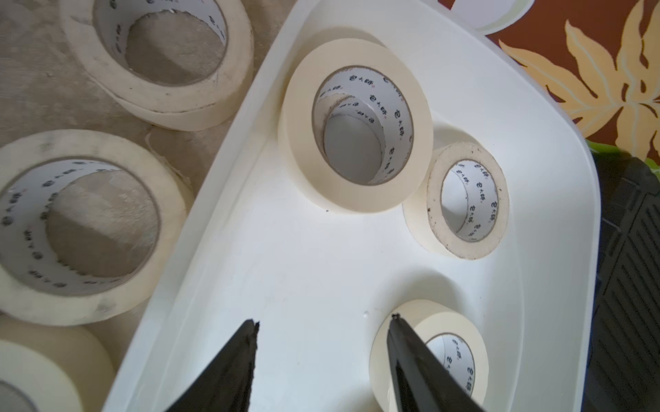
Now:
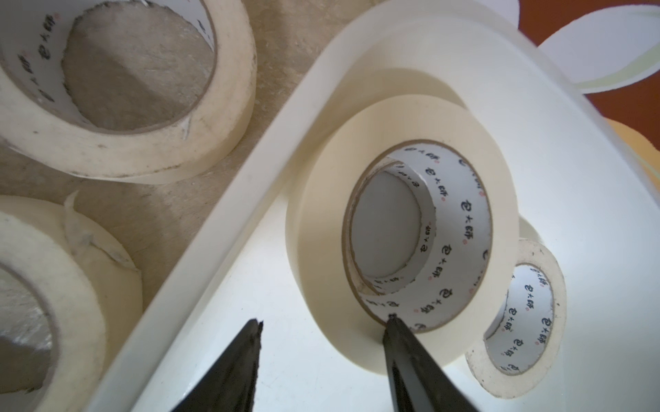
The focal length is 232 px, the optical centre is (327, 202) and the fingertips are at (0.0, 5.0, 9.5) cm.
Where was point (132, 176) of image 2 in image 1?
[187, 112]
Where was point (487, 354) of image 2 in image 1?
[448, 225]
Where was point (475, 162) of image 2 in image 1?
[394, 79]
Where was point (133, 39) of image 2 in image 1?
[168, 36]
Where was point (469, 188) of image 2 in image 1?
[395, 98]
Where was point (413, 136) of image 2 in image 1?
[349, 63]
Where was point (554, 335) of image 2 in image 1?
[501, 212]
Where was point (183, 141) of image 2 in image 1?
[215, 87]
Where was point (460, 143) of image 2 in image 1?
[381, 67]
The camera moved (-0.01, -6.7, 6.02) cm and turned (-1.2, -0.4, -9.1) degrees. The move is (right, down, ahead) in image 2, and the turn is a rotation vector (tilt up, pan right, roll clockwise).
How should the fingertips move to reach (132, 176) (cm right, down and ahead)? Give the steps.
Match in image 1: (187, 112)
Lens distortion: small, but non-square pixels can throw off triangulation
Estimated depth: about 10.2 cm
Right of the camera = (x - centre x) * depth / focal length = (132 - 327) * 10.2 / 232 = -8.6 cm
Down from the camera = (y - centre y) * depth / focal length = (176 - 202) * 10.2 / 232 = -1.1 cm
From the fingertips = (right, down, depth) - fingertips = (-8.6, -1.1, 10.2) - (0.0, 5.0, 9.5) = (-8.6, -6.1, 0.7) cm
Would closing now pinch that exact spot? no
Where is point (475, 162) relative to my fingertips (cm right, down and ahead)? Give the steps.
Match in image 1: (394, 79)
Lens distortion: small, but non-square pixels can throw off triangulation
Estimated depth: about 11.0 cm
Right of the camera = (x - centre x) * depth / focal length = (475 - 327) * 11.0 / 232 = 7.0 cm
Down from the camera = (y - centre y) * depth / focal length = (162 - 202) * 11.0 / 232 = -1.9 cm
From the fingertips = (right, down, depth) - fingertips = (7.0, -1.9, 11.0) - (0.0, 5.0, 9.5) = (7.0, -6.9, 1.5) cm
Would closing now pinch that exact spot? no
